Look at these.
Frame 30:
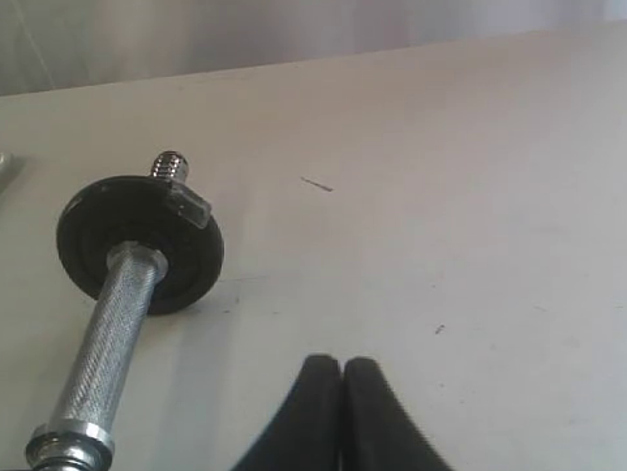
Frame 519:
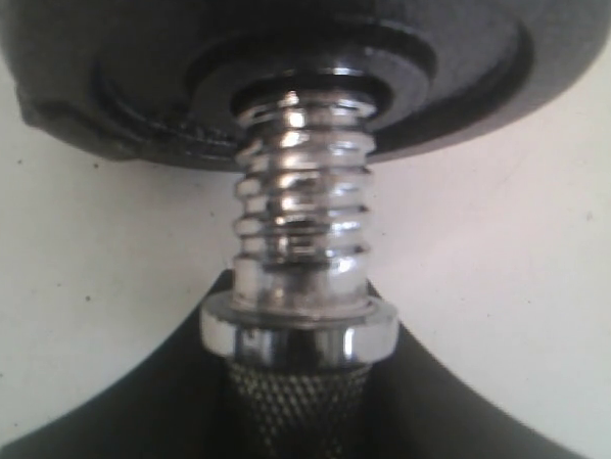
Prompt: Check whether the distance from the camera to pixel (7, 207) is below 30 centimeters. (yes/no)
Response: Yes.

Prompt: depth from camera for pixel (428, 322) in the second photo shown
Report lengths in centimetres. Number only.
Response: 17.2

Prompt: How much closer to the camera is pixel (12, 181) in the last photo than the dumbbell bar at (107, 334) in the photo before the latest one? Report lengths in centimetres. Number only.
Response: 19.7

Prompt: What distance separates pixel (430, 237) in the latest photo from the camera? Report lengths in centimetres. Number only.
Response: 17.4

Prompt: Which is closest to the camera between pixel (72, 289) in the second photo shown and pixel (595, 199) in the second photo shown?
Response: pixel (72, 289) in the second photo shown

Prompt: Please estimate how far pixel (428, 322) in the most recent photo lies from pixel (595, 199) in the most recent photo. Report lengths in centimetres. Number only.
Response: 8.9

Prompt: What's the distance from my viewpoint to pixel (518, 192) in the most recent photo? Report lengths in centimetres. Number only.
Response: 18.7

